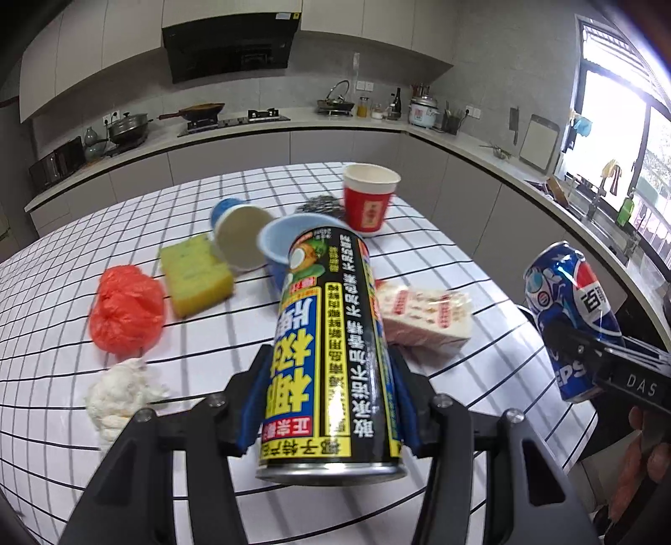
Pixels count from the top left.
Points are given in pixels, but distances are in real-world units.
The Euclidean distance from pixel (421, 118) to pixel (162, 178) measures 1892 millimetres.
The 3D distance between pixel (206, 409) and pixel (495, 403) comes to 217 millimetres.
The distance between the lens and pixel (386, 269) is 282 millimetres.
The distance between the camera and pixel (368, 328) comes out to 101 millimetres.
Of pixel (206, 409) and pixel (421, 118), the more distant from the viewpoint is pixel (421, 118).
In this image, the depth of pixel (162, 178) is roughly 1232 millimetres.
